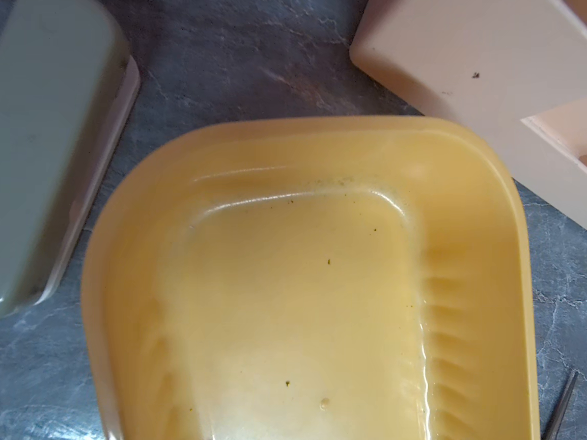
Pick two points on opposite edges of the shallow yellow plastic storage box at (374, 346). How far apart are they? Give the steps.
Actual size ≈ 16.6 cm
Edges: (90, 358), (534, 340)
Size in the image = √((534 − 90)² + (358 − 340)²) = 444 px
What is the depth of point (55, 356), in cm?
14.6
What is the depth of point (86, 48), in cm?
10.9
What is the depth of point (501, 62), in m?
0.138
